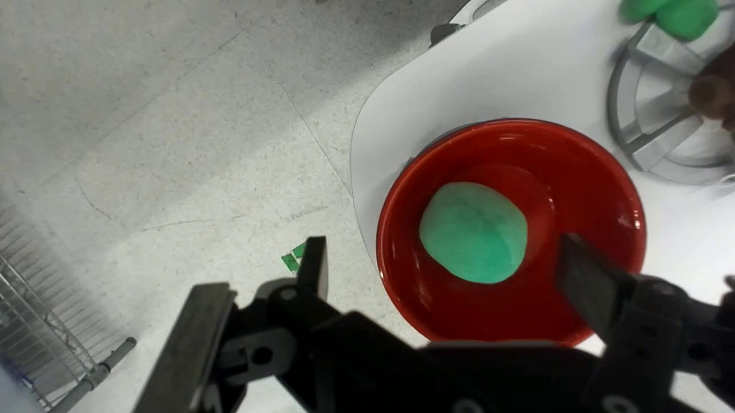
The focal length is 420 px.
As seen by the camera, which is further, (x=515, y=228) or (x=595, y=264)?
(x=515, y=228)

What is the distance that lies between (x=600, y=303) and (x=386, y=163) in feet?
0.713

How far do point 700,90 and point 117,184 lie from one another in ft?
3.051

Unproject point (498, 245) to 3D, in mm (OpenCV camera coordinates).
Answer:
(75, 22, 242)

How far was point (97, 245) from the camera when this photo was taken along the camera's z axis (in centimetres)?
90.2

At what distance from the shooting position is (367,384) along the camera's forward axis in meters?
0.083

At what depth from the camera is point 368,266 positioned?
2.797 feet

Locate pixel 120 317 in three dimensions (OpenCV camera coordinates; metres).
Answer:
(-0.556, 0.250, 0.950)

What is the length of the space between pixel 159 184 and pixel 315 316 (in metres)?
0.848

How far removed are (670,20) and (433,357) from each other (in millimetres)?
280

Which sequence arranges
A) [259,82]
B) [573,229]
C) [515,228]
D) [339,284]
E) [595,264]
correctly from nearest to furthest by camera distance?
1. [595,264]
2. [515,228]
3. [573,229]
4. [259,82]
5. [339,284]

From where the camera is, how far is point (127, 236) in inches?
35.00

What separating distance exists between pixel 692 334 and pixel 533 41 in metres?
0.238

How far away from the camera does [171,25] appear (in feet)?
2.477

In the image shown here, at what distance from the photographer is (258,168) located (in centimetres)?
81.7

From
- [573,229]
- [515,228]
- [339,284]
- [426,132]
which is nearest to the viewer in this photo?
[515,228]

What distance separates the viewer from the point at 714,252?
31.3 cm

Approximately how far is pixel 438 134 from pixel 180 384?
27.0cm

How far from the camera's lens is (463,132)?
24.3 cm

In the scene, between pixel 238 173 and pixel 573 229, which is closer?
pixel 573 229

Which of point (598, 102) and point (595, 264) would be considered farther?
point (598, 102)

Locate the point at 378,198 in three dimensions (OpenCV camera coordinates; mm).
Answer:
(9, -7, 341)

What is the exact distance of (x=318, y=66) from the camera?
2.460 feet
